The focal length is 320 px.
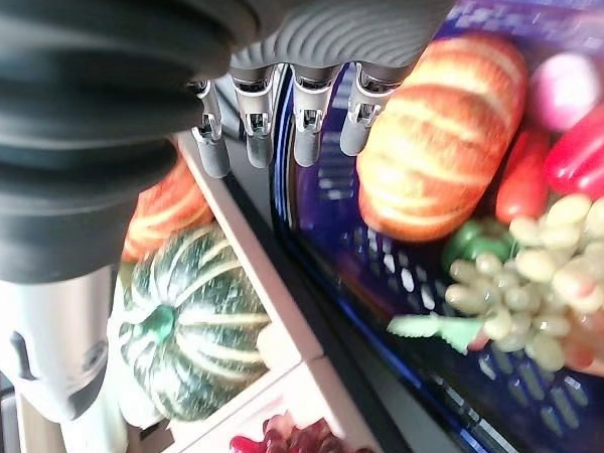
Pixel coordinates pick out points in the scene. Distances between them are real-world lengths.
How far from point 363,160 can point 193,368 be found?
0.269 metres

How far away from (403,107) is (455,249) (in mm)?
155

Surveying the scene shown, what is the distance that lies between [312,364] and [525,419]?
0.547ft

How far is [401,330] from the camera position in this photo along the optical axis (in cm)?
27.3

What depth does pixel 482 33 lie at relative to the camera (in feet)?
0.979

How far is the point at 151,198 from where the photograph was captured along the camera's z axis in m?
0.381

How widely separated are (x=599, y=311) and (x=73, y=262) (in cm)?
35.7

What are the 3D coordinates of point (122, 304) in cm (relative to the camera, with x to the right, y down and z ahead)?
(-21.9, 9.5, 37.3)

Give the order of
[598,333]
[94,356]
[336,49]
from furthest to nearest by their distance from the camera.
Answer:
[598,333]
[336,49]
[94,356]

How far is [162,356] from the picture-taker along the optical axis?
1.037ft

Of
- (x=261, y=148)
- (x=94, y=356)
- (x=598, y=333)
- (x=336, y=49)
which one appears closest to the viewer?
(x=94, y=356)

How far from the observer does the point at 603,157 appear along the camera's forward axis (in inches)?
9.87

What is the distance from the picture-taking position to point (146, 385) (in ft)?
1.051

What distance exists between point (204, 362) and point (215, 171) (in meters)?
0.226

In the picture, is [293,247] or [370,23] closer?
[370,23]

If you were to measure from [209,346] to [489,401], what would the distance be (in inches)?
9.54

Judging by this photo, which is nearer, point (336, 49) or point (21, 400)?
point (336, 49)

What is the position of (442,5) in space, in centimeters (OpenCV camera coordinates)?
(3.2, -5.1, 7.8)

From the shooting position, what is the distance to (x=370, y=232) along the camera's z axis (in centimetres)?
41.1

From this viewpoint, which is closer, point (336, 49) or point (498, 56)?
point (336, 49)

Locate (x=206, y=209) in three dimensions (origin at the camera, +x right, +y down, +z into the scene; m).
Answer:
(-0.125, -0.021, 0.412)

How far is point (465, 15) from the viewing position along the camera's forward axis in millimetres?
281

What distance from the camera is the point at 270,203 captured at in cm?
39.3
